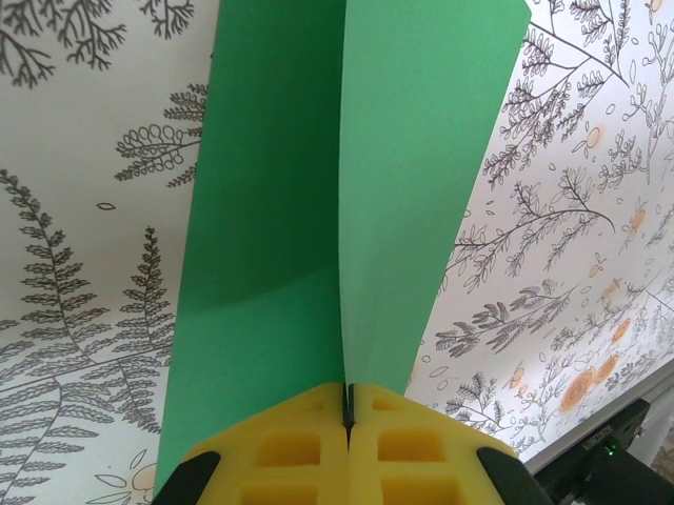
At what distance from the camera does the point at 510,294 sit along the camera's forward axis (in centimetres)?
19.2

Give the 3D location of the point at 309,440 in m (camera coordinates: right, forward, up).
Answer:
(-0.005, 0.071, -0.032)

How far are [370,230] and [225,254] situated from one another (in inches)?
1.73

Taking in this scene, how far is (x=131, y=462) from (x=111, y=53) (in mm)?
106

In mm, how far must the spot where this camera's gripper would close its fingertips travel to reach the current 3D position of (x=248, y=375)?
41

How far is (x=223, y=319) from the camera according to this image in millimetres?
111

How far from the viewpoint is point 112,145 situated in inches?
3.23

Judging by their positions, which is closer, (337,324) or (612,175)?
(337,324)

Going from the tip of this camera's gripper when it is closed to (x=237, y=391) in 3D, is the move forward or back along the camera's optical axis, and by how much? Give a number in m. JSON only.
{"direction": "forward", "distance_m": 0.029}

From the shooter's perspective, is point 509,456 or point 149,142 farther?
point 149,142

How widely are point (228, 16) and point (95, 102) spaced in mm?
32

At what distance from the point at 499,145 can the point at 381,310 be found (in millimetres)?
73

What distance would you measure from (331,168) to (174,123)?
0.040 meters

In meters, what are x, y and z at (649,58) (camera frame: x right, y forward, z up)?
(0.134, 0.176, 0.085)

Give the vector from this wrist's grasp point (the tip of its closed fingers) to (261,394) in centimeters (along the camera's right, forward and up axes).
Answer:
(-2.6, 3.2, -0.9)

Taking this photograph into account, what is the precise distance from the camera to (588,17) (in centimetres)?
14.4

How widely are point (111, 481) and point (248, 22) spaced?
0.125m

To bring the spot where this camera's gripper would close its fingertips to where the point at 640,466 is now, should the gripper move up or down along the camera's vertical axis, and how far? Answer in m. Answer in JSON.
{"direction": "down", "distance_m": 0.151}

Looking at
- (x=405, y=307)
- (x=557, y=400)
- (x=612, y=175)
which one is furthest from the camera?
(x=557, y=400)

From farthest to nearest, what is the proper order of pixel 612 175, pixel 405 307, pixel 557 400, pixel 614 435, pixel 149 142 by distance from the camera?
pixel 614 435 > pixel 557 400 > pixel 612 175 > pixel 405 307 > pixel 149 142

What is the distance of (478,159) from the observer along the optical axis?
0.143 metres

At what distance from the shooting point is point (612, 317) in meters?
0.282

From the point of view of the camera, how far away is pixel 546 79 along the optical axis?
14.5cm

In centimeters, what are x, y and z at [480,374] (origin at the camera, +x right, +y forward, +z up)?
(7.1, 20.8, -6.2)

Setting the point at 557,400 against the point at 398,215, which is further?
the point at 557,400

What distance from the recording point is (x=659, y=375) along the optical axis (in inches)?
16.96

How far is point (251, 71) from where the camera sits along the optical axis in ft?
0.295
